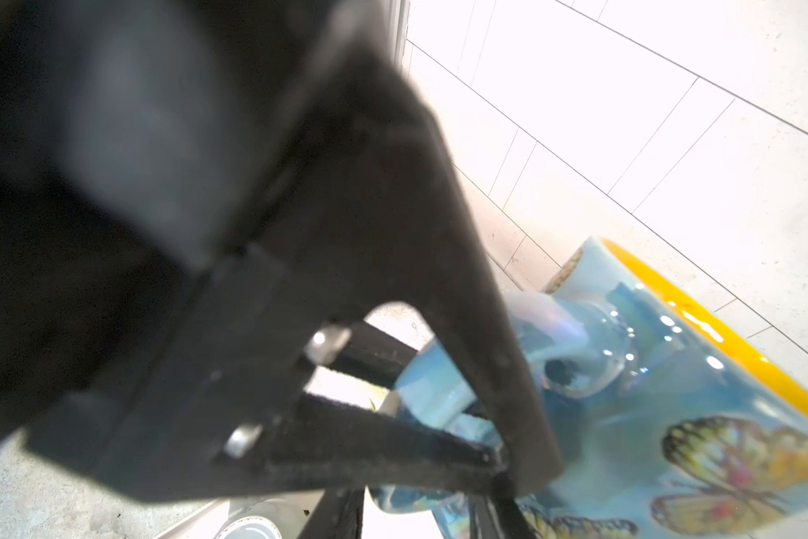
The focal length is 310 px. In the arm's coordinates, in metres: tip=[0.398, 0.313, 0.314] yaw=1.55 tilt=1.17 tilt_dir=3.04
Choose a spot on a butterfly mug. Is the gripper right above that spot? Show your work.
Butterfly mug: pixel (701, 447)
Going straight down, the gripper lands at: (411, 469)
Gap right in the image ≈ 0.055 m
Gap up in the image ≈ -0.004 m
Image right, in the arm's axes = (cos(yaw), sin(yaw)) = (cos(1.55), sin(1.55)) = (0.021, 1.000)
Image up, in the arm's axes = (-sin(yaw), cos(yaw)) = (-1.000, 0.021)
Move = gap right · image right + gap up · image up = 0.055 · (0.021, 1.000) + (-0.004) · (-1.000, 0.021) = (0.005, 0.055) m
Goal = tip + move = (0.398, 0.313) + (0.005, 0.055) = (0.403, 0.368) m
Distance to move = √(0.005² + 0.055²) = 0.055 m
Lined up (within 0.02 m)? 0.055 ≥ 0.02, so no
